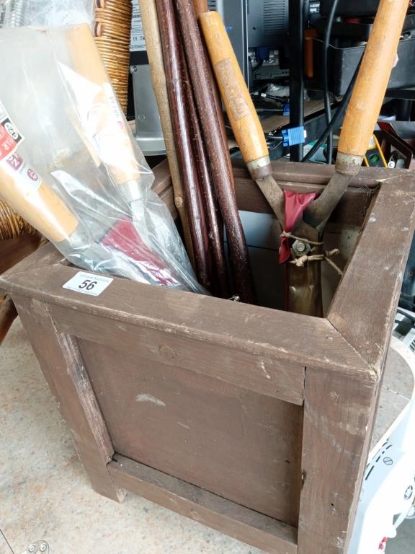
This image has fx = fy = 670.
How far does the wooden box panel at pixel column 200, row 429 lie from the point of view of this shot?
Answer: Approximately 710 millimeters.
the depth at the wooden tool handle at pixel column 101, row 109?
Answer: Close to 763 millimeters.
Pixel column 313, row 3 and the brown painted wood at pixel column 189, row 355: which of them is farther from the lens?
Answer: Pixel column 313, row 3 is more distant.
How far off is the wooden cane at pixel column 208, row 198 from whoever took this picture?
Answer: About 848 millimeters.
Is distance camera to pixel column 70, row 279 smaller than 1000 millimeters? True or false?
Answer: True.
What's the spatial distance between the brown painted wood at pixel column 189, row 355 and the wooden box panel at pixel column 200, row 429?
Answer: They're about 119 millimeters apart.
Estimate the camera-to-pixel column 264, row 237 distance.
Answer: 935 millimeters from the camera.
